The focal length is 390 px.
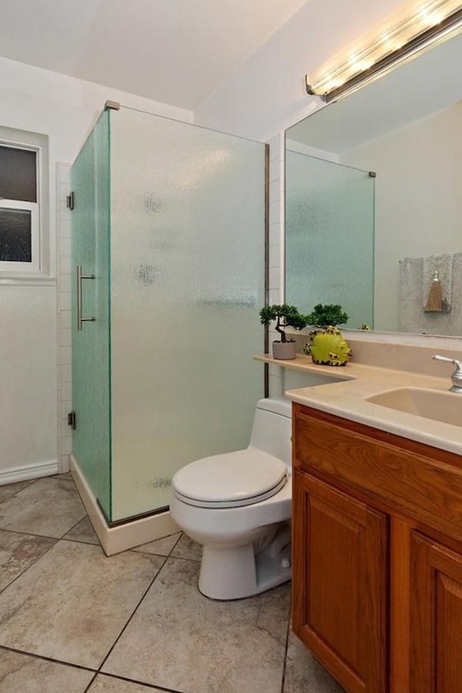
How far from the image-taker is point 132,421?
178cm

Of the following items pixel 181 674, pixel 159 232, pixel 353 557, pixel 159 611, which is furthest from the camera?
pixel 159 232

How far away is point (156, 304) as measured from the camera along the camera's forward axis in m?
1.79

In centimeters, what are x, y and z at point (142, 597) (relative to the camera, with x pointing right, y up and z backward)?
(-33, -94, -146)

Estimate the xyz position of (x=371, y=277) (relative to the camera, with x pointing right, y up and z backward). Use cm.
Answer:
(56, 28, -156)

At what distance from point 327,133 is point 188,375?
128 centimetres

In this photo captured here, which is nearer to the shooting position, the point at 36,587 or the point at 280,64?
the point at 36,587

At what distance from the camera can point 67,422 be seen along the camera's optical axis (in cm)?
250

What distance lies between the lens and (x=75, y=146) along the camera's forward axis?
2.39m

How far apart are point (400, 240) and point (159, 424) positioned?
4.28 feet

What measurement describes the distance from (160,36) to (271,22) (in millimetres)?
576

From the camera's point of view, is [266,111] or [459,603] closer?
[459,603]

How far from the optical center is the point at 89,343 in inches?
80.2

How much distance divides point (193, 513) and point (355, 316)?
1003 mm

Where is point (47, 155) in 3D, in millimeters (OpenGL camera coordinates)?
(-1153, 1200, -2369)

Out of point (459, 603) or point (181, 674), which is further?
point (181, 674)

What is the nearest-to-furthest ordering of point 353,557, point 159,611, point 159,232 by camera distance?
point 353,557, point 159,611, point 159,232

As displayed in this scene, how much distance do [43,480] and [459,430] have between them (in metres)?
2.41

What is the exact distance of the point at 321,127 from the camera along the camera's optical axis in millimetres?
1716

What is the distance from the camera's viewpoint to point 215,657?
48.1 inches

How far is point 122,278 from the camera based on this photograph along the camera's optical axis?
66.5 inches

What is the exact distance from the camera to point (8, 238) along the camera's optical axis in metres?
2.35

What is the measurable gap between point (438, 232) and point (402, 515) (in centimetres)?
95
